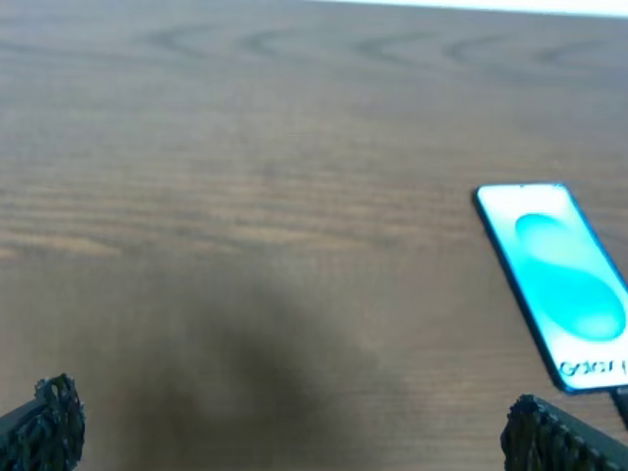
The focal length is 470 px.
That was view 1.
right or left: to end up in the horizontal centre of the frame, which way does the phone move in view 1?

left

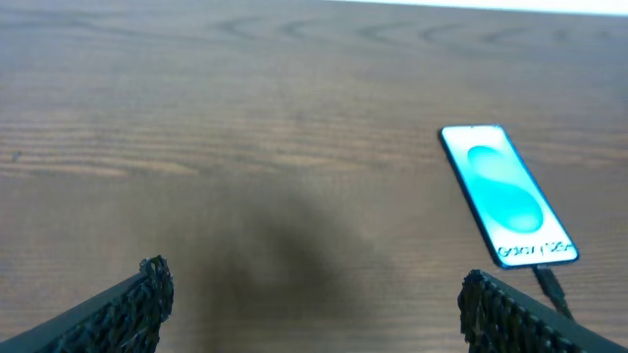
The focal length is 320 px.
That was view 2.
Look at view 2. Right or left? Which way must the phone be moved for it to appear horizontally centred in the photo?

left

